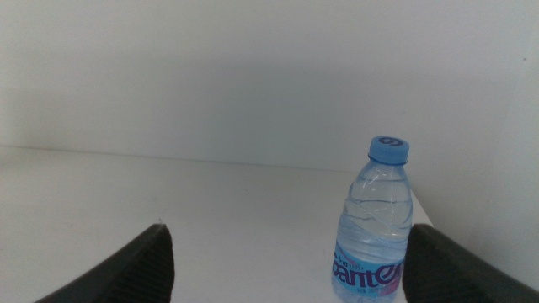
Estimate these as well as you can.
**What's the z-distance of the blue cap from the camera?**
~0.311 m.

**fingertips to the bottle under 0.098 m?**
No.

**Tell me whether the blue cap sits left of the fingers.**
No.

